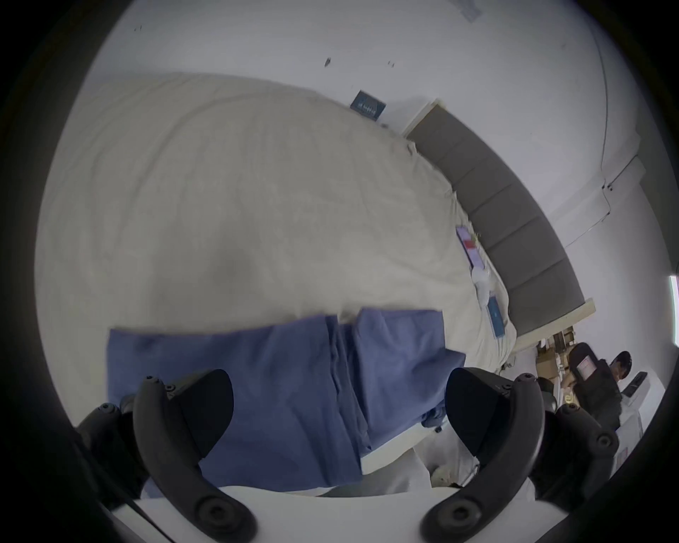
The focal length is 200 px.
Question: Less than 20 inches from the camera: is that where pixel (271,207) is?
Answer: Yes.

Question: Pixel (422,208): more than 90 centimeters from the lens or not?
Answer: No.

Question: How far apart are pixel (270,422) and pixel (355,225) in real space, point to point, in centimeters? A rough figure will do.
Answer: 30 centimeters.

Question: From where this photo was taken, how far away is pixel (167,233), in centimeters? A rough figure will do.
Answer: 17 centimeters.

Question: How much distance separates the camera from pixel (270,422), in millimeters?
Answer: 133 millimeters.

